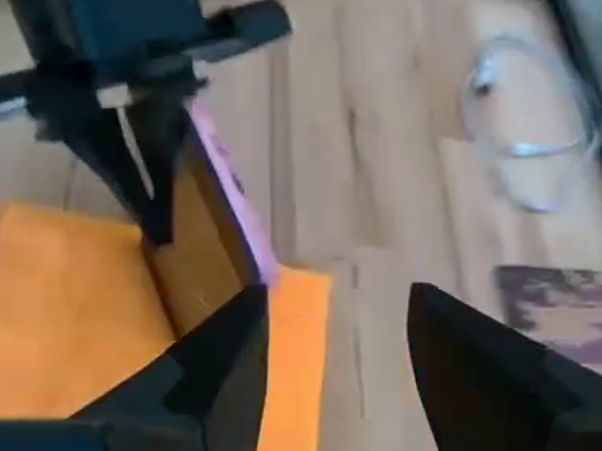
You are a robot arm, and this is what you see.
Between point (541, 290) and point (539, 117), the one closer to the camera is point (541, 290).
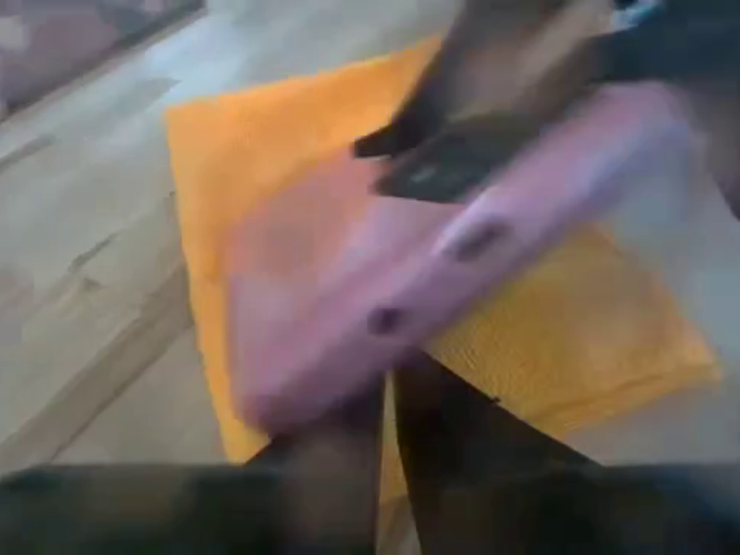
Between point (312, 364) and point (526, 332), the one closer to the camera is point (312, 364).
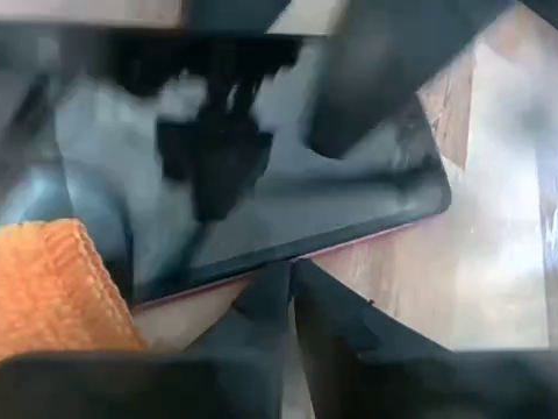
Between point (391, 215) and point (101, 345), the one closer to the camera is point (101, 345).
